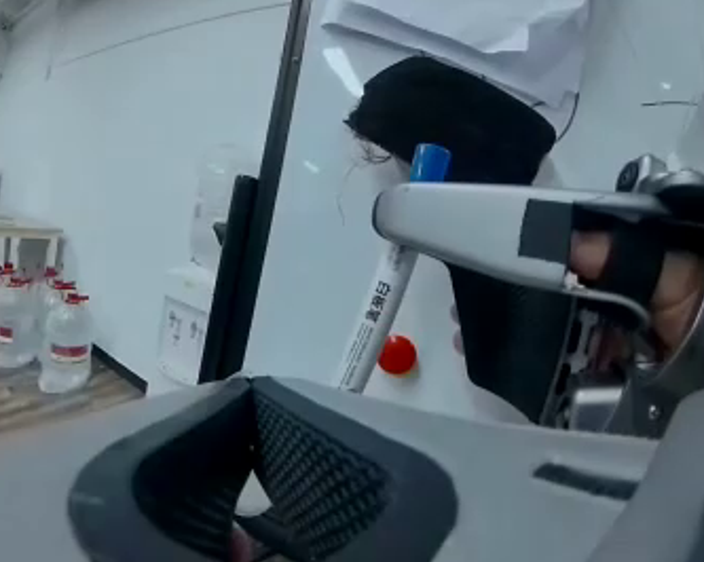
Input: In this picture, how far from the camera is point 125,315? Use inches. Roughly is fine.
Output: The camera is 58 in from point 125,315.
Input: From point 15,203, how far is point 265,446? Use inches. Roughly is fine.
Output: Best guess: 132 in.
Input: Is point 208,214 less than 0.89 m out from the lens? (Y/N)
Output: N.
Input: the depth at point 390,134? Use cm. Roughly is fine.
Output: 20 cm from the camera.
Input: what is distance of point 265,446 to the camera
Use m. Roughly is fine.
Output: Looks like 0.10 m.
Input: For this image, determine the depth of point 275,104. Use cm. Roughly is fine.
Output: Roughly 25 cm from the viewpoint.
